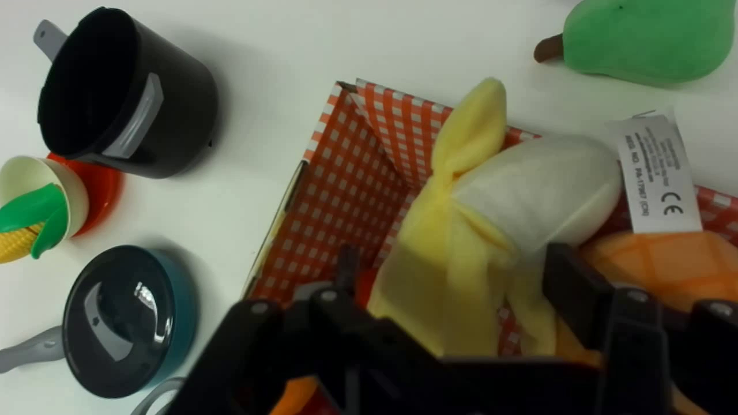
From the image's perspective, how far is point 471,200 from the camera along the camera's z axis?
0.17 meters

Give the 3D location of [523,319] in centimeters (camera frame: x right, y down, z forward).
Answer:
(6.1, 4.5, 17.0)

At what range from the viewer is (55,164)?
1.167 feet

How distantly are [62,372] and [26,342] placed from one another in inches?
1.54

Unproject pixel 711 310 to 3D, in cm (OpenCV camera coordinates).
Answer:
(8.9, 2.7, 11.1)

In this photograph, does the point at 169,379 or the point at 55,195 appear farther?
the point at 55,195

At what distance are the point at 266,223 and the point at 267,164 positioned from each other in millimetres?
49

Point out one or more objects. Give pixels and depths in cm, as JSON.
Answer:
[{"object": "banana plush toy", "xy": [424, 236], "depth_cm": 17.4}, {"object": "lidded pan", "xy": [130, 323], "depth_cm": 31.8}, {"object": "black pot", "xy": [188, 109], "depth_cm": 31.2}, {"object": "green pear", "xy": [645, 40], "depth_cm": 23.1}]

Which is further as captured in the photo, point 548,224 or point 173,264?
point 173,264

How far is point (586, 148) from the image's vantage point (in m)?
0.17

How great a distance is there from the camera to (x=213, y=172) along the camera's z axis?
1.190ft

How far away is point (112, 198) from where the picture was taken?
386 mm

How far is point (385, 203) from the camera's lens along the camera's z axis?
287mm

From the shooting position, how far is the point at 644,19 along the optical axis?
0.751ft

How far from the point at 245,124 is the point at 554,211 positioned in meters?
0.28

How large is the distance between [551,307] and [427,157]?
110 mm

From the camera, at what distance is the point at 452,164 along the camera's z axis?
0.581 feet

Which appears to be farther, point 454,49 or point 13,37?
point 13,37
